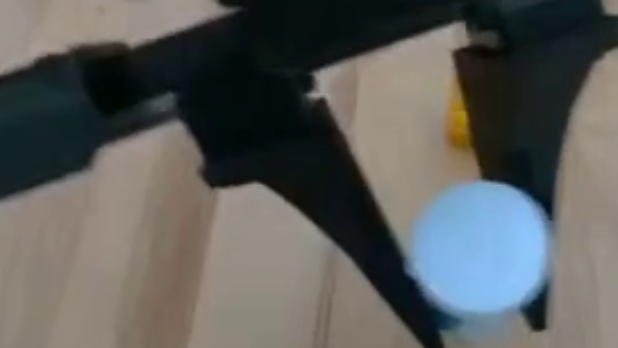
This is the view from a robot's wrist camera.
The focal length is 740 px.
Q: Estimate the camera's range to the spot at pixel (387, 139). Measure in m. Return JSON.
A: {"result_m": 0.30}
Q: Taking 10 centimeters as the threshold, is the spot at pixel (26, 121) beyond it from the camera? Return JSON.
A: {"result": true}
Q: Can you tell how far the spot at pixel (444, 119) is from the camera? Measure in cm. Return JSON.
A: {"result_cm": 30}
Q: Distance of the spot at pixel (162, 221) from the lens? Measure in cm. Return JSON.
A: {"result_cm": 28}
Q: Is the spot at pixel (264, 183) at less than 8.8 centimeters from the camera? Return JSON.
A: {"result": false}
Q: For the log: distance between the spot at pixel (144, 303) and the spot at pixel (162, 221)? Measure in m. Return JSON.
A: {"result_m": 0.03}
